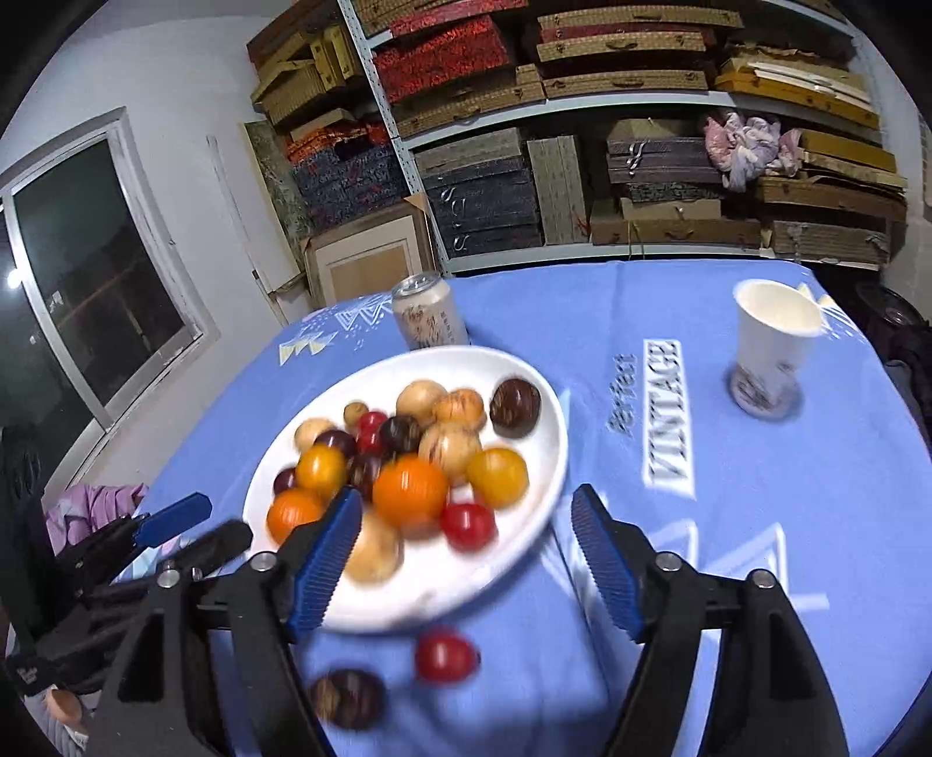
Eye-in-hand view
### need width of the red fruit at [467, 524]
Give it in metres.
I'd put it at 0.030 m.

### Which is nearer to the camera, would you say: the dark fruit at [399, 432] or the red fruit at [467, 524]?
The red fruit is nearer the lens.

